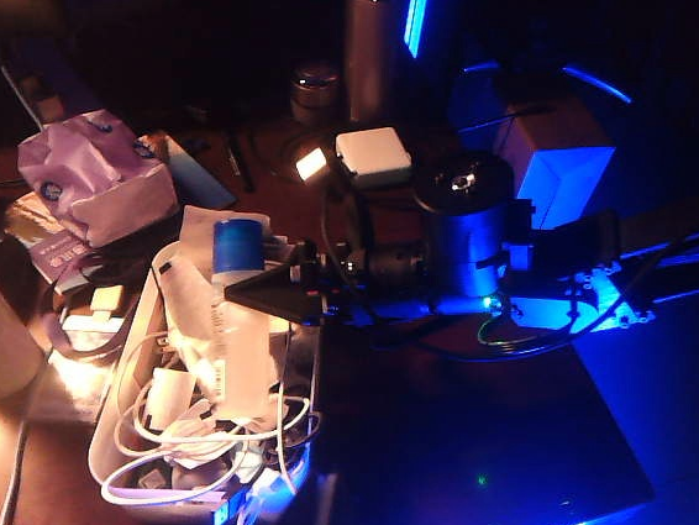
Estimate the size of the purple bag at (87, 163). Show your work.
True size ≈ 13.8 cm
Edges: (55, 123), (139, 228)
Size in pixels = sqrt((139 - 55)^2 + (228 - 123)^2) = 134 px
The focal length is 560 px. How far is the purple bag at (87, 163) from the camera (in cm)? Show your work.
Depth = focal length * true size / size in pixels = 560 * 13.8 / 134 = 57.7 cm
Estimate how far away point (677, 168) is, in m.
1.93
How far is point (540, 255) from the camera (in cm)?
36.6
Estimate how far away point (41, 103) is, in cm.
64.4
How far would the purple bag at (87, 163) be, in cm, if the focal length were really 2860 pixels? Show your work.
Depth = focal length * true size / size in pixels = 2860 * 13.8 / 134 = 294.5 cm
